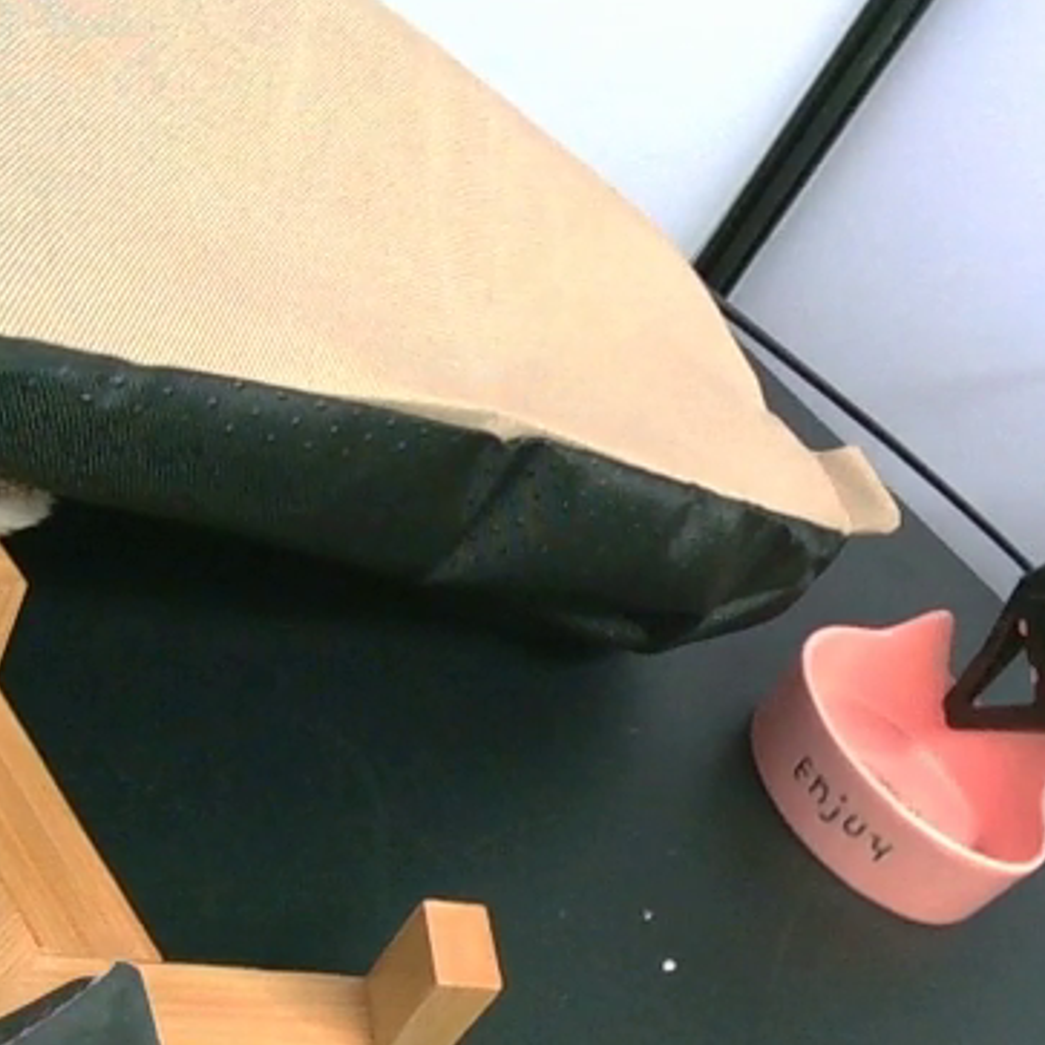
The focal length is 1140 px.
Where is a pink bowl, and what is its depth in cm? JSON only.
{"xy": [839, 770], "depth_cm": 40.5}
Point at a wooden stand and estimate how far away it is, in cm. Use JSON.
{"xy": [38, 919], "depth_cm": 21.9}
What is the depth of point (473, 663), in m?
0.383
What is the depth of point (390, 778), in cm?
32.3
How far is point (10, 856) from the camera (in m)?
0.225
